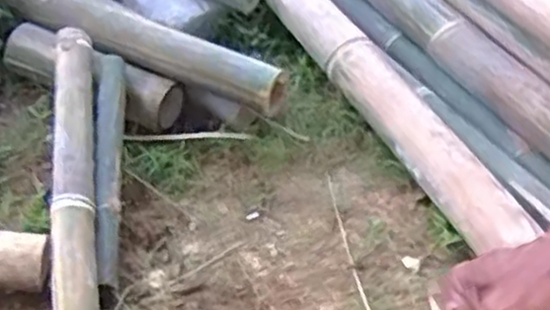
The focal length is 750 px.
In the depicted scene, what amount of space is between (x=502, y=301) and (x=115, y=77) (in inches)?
32.38

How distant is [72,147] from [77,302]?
253 millimetres

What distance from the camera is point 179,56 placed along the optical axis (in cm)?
114.5

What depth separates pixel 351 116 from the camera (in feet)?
3.993

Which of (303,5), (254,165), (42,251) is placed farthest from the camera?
(303,5)

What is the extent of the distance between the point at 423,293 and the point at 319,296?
0.448ft

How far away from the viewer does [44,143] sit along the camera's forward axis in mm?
1144

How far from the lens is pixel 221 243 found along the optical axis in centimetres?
105.6

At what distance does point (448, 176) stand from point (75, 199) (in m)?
0.511

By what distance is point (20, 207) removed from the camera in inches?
41.27

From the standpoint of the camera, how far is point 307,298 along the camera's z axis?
1004 mm

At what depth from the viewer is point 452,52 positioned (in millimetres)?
1206

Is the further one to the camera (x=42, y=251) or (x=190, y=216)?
(x=190, y=216)

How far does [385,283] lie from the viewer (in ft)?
3.354

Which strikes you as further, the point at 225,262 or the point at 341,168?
the point at 341,168

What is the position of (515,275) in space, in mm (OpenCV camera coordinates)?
(130, 66, 418)

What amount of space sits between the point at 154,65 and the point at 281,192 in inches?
11.07

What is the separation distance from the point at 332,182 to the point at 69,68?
0.426m

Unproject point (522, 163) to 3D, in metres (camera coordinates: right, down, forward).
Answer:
(0.343, 0.014, 1.087)

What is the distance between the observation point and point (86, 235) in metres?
0.965

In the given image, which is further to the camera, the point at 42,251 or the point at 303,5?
the point at 303,5

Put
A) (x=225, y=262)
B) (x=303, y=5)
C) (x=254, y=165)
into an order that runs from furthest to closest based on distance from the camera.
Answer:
(x=303, y=5) > (x=254, y=165) > (x=225, y=262)

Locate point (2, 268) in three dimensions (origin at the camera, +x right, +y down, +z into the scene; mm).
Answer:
(-345, 142, 912)
